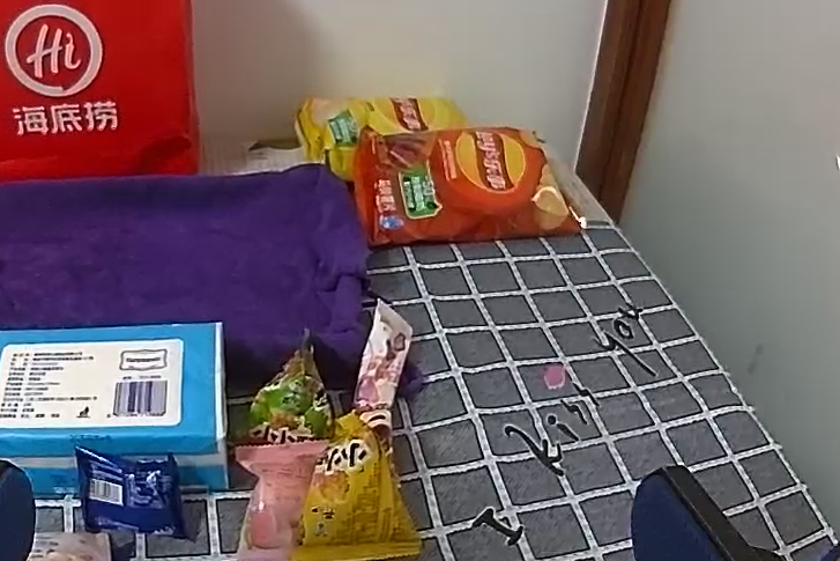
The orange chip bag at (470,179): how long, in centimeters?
17.5
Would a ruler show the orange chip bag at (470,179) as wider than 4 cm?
Yes.
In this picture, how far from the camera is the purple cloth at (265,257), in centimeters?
56.6
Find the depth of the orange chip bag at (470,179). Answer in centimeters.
58.7
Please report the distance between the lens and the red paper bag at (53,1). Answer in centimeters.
50.2
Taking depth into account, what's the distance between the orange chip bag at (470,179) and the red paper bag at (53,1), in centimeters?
37.1
